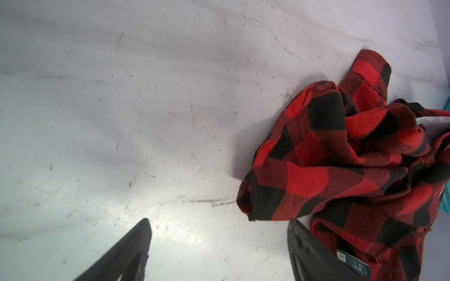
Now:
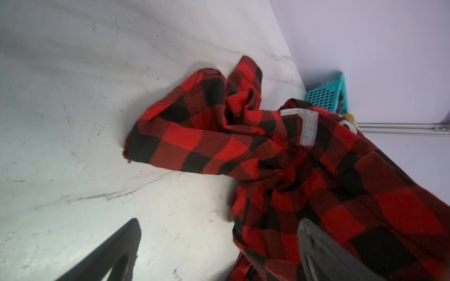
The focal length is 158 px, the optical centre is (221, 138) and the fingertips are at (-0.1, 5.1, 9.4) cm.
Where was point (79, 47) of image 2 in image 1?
[210, 44]
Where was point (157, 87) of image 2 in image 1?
[271, 87]
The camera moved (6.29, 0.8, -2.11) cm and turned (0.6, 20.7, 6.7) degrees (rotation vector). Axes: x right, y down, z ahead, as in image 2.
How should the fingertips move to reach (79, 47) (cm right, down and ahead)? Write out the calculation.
Same point in image 1: (210, 44)
Lens distortion: small
Without the rotation = (210, 44) rotated by (-0.6, -20.7, -6.7) degrees = (136, 42)
Disparity in x = 136 - 79 = 57 px
Pixels from centre = 136 - 221 = -85 px
Depth = (focal length · move right - pixels from centre · move ahead) / disparity = (158 · 6.29 - (-85) · (-2.11)) / 57 = (993.82 - 179.35) / 57 = 814.47 / 57 = 14.3 cm
Right of the camera ≈ -12.9 cm
Down from the camera ≈ -7.7 cm
From the fingertips = (right, down, depth) - fingertips = (-12.9, -7.7, 14.3) - (-0.1, 5.1, 9.4) = (-12.8, -12.8, 4.9) cm
Between the fingers? no
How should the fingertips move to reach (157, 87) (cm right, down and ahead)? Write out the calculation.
Same point in image 1: (271, 87)
Lens distortion: small
Without the rotation = (271, 87) rotated by (-0.6, -20.7, -6.7) degrees = (207, 89)
Disparity in x = 207 - 157 = 50 px
Pixels from centre = 207 - 221 = -14 px
Depth = (focal length · move right - pixels from centre · move ahead) / disparity = (158 · 6.29 - (-14) · (-2.11)) / 50 = (993.82 - 29.54) / 50 = 964.28 / 50 = 19.3 cm
Right of the camera ≈ -7.8 cm
Down from the camera ≈ -5.8 cm
From the fingertips = (right, down, depth) - fingertips = (-7.8, -5.8, 19.3) - (-0.1, 5.1, 9.4) = (-7.7, -10.9, 9.9) cm
Between the fingers? no
